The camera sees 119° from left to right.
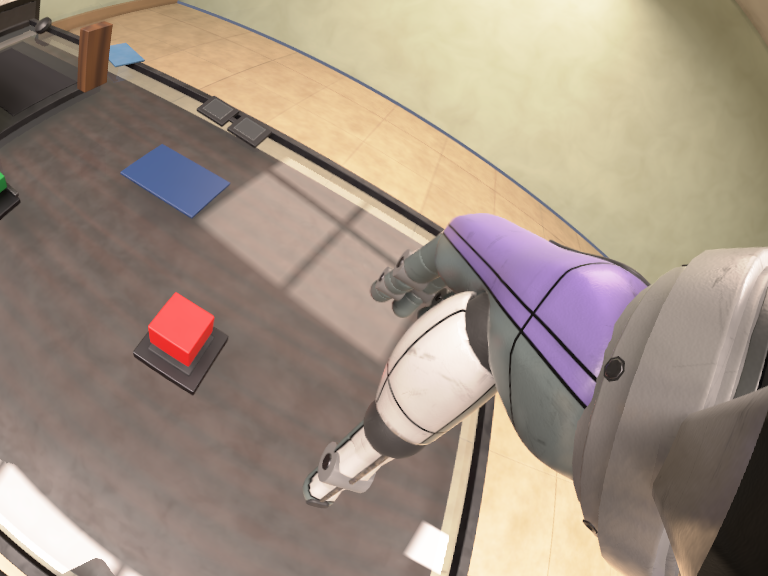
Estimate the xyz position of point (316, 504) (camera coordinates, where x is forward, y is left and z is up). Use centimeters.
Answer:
(13.3, 2.8, -8.9)

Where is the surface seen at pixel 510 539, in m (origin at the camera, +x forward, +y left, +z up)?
(1.318, -0.563, -1.119)

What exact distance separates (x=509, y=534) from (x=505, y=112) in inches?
136.31

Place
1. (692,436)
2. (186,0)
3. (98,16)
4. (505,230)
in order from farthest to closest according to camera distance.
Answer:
(186,0) > (98,16) > (505,230) > (692,436)

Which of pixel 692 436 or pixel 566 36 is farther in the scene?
pixel 566 36

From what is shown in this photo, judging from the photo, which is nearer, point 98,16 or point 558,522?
point 558,522

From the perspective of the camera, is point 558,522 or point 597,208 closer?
point 558,522

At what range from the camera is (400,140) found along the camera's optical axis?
2919mm

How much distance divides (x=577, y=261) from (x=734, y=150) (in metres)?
4.70

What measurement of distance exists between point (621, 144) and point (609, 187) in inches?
20.22

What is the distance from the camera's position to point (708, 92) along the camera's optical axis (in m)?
2.29

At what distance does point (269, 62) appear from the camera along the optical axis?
109.93 inches

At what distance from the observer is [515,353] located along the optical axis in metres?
0.07

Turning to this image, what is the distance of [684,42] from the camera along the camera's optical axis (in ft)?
6.87

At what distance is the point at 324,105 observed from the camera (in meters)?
2.71

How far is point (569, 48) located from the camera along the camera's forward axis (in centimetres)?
260.1

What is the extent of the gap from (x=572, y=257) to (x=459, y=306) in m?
0.03

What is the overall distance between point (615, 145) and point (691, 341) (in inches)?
160.71

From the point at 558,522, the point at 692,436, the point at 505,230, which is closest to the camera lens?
the point at 692,436

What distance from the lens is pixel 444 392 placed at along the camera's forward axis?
0.09 m

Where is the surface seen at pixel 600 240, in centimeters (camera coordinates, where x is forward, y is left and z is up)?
(383.4, -255.3, 56.0)

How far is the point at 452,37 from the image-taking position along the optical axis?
2.86 meters

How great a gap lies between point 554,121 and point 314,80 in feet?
7.62
